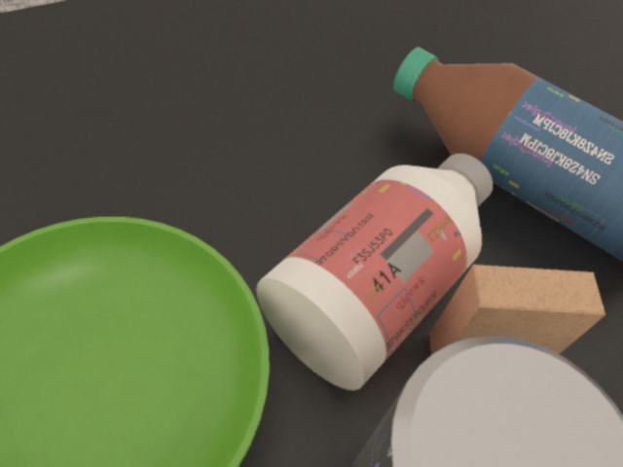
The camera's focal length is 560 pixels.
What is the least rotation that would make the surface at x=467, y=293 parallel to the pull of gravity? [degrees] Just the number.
0
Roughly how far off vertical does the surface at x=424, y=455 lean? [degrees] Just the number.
90
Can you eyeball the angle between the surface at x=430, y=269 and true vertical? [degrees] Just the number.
44
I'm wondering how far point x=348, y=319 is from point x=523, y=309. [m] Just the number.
0.07
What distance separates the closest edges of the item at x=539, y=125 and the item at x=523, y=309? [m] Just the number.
0.07
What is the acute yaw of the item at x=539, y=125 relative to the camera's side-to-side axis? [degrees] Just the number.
39
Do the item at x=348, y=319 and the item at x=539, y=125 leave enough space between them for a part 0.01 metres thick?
yes
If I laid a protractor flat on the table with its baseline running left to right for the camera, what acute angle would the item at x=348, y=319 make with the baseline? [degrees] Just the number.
48
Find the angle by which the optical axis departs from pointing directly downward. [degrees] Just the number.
34
